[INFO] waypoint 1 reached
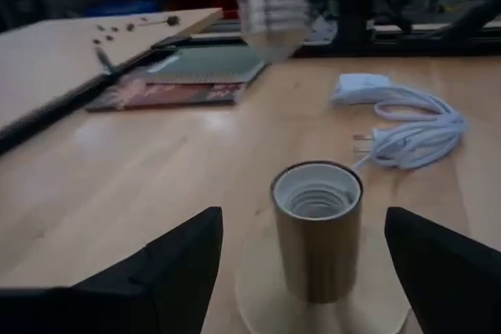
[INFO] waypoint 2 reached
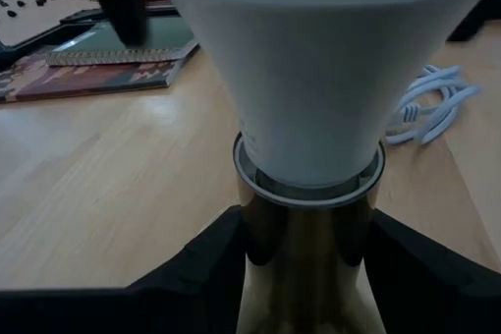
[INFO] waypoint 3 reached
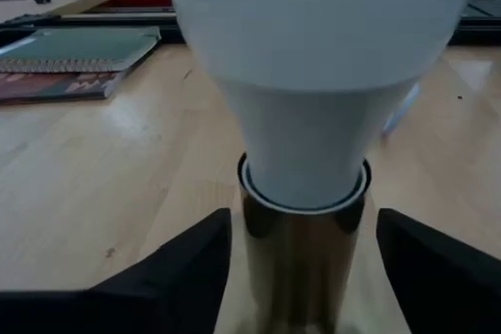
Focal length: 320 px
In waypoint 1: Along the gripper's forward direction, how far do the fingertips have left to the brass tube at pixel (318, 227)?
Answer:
Estimated 2.4 centimetres.
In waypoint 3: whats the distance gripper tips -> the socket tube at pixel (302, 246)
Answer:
Around 1.5 centimetres to the socket tube at pixel (302, 246).
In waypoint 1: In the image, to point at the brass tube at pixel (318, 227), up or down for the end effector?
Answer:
Down from the camera's view.
